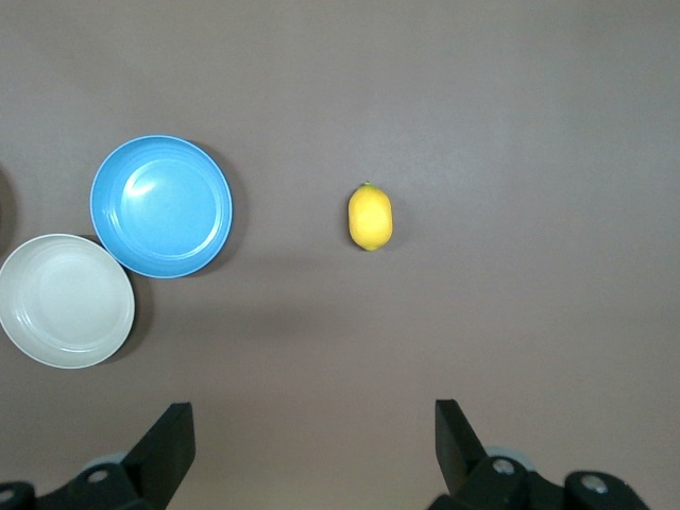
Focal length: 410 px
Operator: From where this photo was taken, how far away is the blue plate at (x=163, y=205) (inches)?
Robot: approx. 22.8 in
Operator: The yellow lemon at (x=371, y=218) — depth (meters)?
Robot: approx. 0.531 m
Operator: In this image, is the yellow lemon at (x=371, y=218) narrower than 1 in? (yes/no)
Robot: no
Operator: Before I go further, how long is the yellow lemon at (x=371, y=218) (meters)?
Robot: approx. 0.091 m
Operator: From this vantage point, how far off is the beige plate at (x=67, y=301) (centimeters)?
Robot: approx. 59.2 cm
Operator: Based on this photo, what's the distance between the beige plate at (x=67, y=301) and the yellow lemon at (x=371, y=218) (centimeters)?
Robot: approx. 45.5 cm
